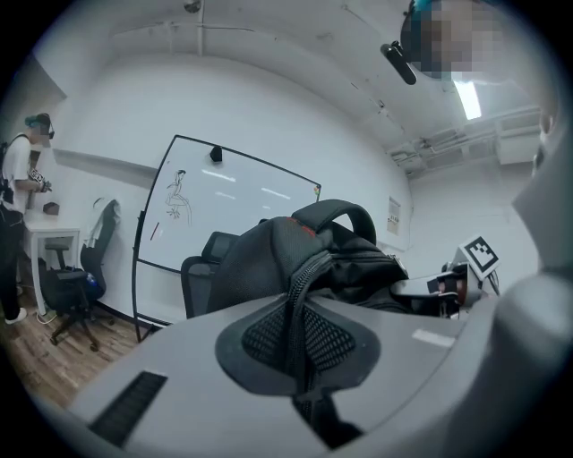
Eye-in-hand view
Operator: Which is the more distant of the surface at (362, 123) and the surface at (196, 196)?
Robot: The surface at (362, 123).
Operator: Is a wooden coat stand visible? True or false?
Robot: False.
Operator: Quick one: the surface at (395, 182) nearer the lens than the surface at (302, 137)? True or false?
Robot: False.
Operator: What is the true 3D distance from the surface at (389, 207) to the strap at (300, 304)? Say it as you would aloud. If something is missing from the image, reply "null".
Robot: Two hundred thirty-seven centimetres.
